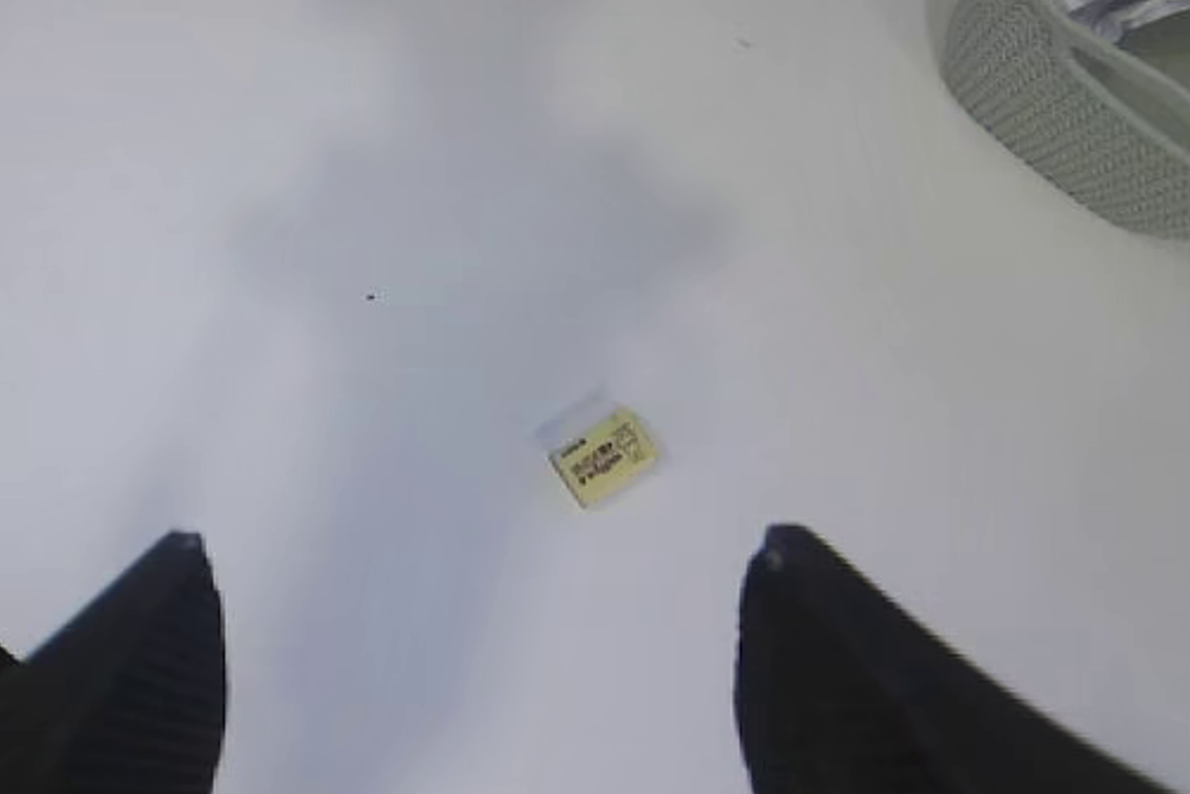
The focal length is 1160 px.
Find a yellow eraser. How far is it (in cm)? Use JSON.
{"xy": [612, 456], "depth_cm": 41.0}
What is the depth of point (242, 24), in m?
0.45
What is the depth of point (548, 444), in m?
0.42
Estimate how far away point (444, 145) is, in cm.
44.1
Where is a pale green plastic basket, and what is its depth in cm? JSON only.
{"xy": [1134, 143], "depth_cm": 38.6}
